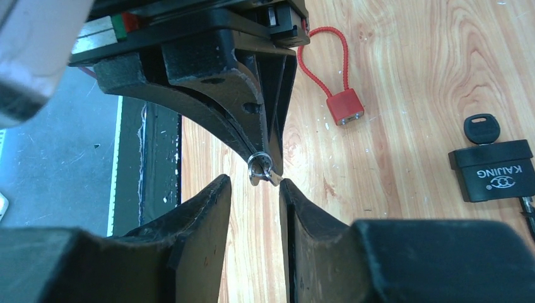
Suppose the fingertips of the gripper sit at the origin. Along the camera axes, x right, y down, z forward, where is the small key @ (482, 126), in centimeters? (20.7, -4.0, 9.9)
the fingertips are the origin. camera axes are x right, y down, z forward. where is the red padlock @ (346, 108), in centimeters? (9.7, -6.4, 15.0)
